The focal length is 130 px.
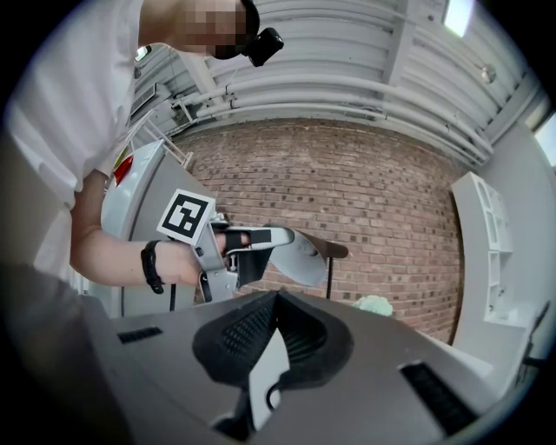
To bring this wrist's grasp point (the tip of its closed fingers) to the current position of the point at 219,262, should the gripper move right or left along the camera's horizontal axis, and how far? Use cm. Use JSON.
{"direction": "left", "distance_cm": 6.6}

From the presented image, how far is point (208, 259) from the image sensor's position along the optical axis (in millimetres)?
142

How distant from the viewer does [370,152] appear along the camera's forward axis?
37.20 inches

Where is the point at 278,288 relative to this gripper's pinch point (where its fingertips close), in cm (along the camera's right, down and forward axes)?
(0.1, 35.1, 64.3)

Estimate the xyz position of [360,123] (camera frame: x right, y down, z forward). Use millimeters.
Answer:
(864, -1052, 1078)

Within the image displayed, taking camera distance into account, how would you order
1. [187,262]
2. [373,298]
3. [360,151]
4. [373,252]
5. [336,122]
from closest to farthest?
[187,262] < [373,298] < [373,252] < [360,151] < [336,122]

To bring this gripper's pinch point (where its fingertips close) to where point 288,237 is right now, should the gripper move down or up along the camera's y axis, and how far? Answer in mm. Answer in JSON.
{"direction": "up", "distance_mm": 28}

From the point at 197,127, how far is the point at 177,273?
2241mm

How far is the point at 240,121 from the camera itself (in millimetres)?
1318

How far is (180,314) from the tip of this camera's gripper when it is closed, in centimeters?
7.2

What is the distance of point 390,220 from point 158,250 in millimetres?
1130

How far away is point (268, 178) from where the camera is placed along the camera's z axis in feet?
3.225

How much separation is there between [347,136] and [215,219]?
1.378m

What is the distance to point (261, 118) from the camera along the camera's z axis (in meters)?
1.267

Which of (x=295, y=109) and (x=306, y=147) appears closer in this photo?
(x=306, y=147)

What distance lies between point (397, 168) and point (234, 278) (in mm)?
1409

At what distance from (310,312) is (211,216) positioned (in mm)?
157

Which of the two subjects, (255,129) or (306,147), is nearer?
(306,147)

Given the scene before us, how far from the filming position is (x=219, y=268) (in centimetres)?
15.0

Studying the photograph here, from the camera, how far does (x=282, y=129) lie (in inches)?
45.34

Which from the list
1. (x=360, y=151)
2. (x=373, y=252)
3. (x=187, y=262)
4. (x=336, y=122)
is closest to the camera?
(x=187, y=262)

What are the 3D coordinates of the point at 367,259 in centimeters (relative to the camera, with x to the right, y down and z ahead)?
(55.0, 23.6, 71.8)

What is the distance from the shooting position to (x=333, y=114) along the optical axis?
3.809 feet

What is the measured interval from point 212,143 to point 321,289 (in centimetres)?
171.8

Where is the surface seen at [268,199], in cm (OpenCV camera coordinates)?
(-7.6, -16.1, 92.9)

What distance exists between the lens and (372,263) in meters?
0.705

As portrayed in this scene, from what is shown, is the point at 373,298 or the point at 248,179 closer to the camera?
the point at 373,298
